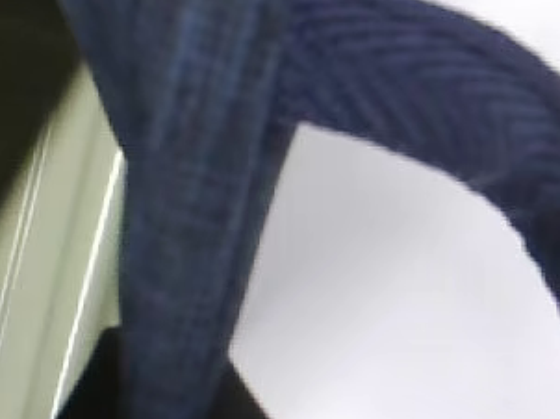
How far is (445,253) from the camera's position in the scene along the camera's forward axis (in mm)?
323

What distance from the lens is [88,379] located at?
0.10m

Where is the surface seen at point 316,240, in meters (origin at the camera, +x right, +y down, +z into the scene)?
(0.012, 0.011, 0.320)

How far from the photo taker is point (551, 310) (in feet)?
1.07

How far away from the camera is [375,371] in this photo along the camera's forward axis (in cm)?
32.2

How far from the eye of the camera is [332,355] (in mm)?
321

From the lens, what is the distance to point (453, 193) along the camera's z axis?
323mm

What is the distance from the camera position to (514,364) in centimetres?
32.5

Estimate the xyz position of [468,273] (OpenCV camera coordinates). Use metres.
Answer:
(0.064, 0.022, 0.324)

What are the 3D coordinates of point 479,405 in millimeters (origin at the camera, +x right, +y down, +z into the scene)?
(67, 67, 325)

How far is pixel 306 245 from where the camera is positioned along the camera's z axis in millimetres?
320

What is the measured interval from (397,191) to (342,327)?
51 mm

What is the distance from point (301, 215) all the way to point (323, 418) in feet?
0.23

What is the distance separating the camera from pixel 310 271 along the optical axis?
320mm
